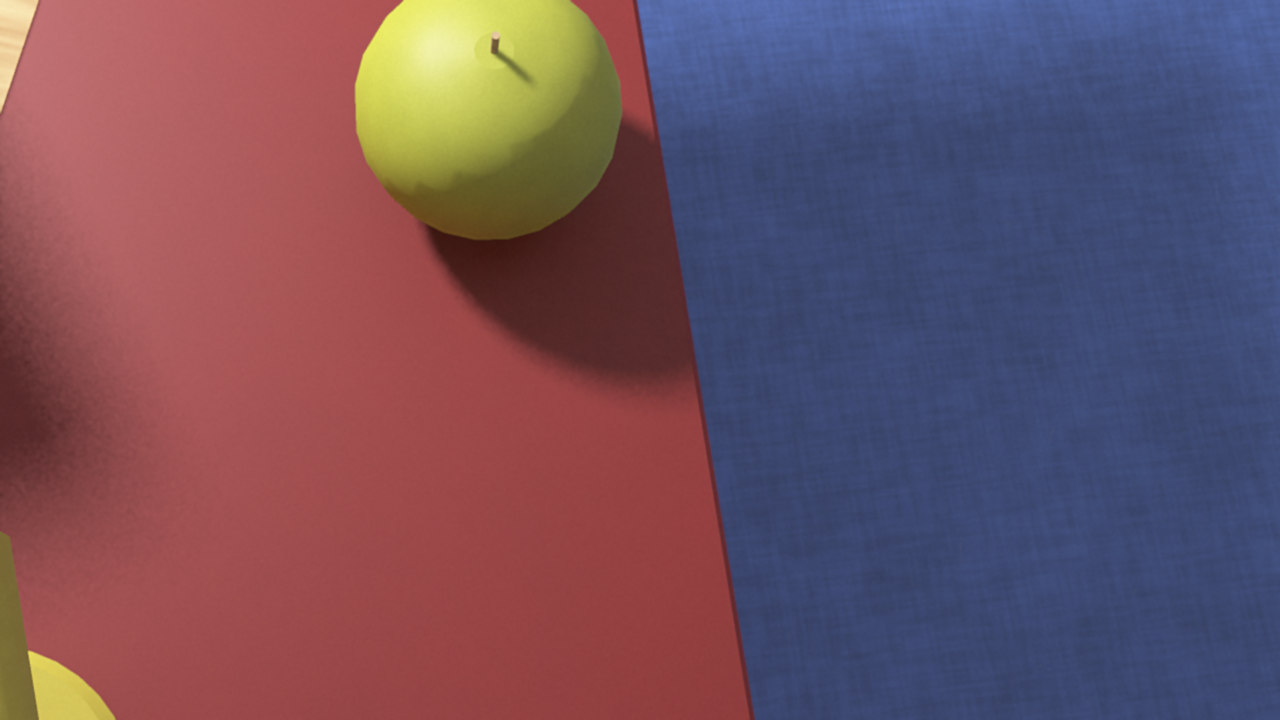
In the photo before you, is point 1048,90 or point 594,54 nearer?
point 594,54

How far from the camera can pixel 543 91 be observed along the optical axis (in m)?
0.703

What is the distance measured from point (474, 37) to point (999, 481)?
3.039ft

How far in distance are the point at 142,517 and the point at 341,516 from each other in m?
0.061

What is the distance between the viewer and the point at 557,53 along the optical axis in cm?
70.8

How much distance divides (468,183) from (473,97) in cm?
2.6

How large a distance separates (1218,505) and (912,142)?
1.067 ft

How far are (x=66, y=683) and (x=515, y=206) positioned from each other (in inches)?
7.59

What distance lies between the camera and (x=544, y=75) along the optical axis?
0.704 metres

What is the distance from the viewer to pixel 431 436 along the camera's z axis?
741 millimetres

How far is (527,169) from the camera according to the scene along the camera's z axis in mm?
707

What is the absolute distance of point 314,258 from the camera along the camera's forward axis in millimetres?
757

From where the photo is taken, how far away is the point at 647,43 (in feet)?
5.400

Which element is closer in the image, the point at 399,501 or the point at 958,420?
the point at 399,501

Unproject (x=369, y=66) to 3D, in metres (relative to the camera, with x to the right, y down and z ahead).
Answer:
(-0.083, -0.090, 0.719)

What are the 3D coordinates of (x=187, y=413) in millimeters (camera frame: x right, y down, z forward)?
(-142, 17, 736)

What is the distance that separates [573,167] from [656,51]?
3.093 feet

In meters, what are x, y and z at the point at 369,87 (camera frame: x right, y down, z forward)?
(-0.083, -0.083, 0.717)

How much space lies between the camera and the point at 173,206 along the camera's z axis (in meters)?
0.758

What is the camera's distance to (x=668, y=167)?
5.302 feet
